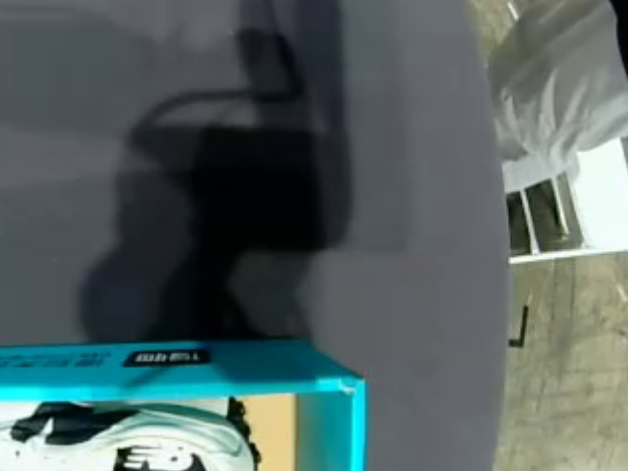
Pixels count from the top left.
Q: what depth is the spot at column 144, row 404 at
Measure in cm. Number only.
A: 26.6
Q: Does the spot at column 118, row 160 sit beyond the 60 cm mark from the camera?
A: no
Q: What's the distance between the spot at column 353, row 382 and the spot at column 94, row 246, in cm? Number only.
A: 23.7
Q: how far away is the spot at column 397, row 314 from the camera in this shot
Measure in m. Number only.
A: 0.382
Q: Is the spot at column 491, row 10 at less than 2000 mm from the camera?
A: yes
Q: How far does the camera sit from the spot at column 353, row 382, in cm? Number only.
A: 21.7
